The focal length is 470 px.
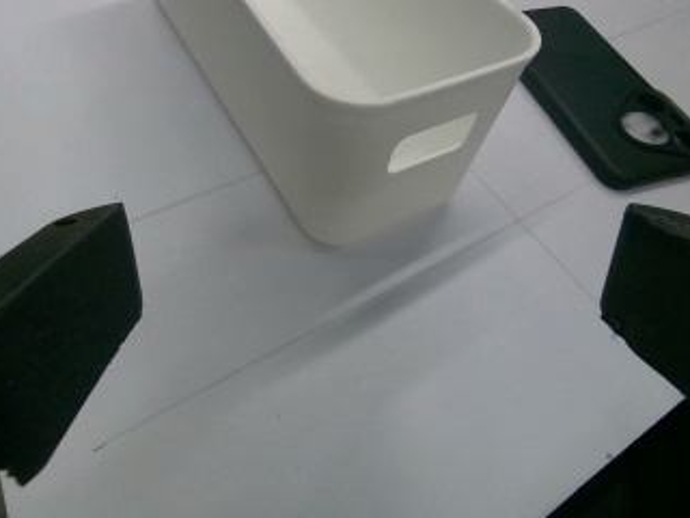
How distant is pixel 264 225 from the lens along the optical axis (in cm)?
22.8

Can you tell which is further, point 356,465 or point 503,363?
point 503,363

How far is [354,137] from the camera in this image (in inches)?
6.07

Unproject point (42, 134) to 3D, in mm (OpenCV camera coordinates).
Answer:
(-161, -66, 244)

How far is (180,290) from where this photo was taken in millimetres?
204

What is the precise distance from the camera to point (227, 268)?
0.697 feet

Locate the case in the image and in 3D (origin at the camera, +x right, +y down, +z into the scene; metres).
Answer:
(615, 98), at (0.171, -0.101, 0.294)

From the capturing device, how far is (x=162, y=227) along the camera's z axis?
221 mm

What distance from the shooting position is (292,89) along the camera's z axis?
15.8 cm

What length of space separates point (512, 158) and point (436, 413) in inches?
6.23

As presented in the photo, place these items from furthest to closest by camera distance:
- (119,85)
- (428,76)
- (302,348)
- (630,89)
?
1. (630,89)
2. (119,85)
3. (428,76)
4. (302,348)

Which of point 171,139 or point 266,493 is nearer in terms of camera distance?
point 266,493

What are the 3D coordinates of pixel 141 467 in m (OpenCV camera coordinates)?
(-0.073, 0.074, 0.165)

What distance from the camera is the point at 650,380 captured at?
0.673 feet

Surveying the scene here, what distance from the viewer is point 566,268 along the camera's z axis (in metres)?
0.233

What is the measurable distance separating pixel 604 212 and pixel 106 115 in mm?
280

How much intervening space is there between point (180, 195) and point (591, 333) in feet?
0.681

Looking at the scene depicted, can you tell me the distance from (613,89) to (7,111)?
1.186ft

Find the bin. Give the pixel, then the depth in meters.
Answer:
(369, 119), 0.147 meters
